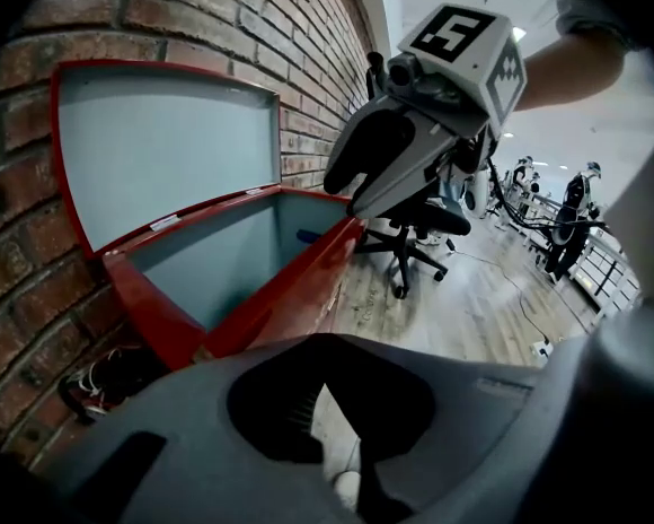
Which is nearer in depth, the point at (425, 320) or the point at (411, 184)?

The nearer one is the point at (411, 184).

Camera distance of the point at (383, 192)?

Estimated at 12.1 cm.

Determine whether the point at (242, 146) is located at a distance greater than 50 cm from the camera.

nope

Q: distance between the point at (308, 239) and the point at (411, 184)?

About 29.5 cm apart.

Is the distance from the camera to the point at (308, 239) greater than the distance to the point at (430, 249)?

nope

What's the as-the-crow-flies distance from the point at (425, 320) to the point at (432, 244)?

It comes to 93.8 cm.

